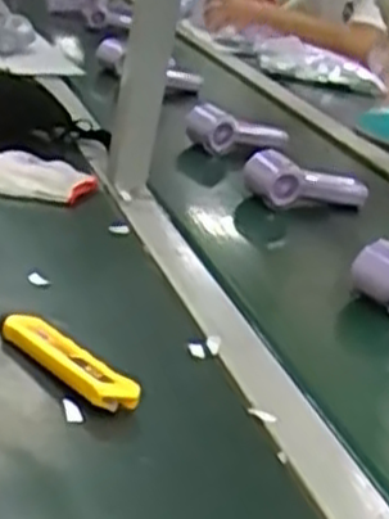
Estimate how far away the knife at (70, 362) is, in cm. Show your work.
Edges: (2, 318), (136, 407)
Actual size parallel to the image plane ≈ 11.9 cm
Apparent size = √((136 - 2)² + (407 - 318)²) = 161 px
Focal length ≈ 950 px
Depth = focal length × actual size / apparent size = 950 × 11.9 / 161 = 70.2 cm
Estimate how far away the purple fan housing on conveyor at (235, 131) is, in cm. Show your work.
Edges: (187, 113), (285, 148)
Actual size parallel to the image plane ≈ 15.5 cm
Apparent size = √((285 - 187)² + (148 - 113)²) = 104 px
Depth = focal length × actual size / apparent size = 950 × 15.5 / 104 = 141.6 cm
